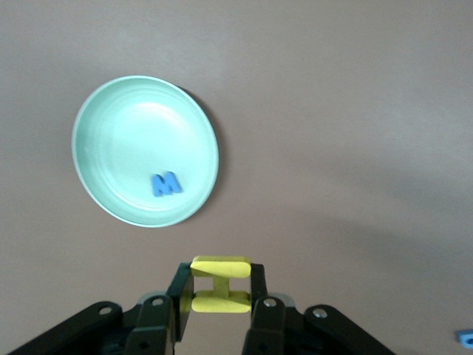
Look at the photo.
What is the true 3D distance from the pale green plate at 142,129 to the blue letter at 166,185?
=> 8.2 centimetres
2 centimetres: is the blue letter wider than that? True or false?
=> true
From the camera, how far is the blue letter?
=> 39.3 centimetres
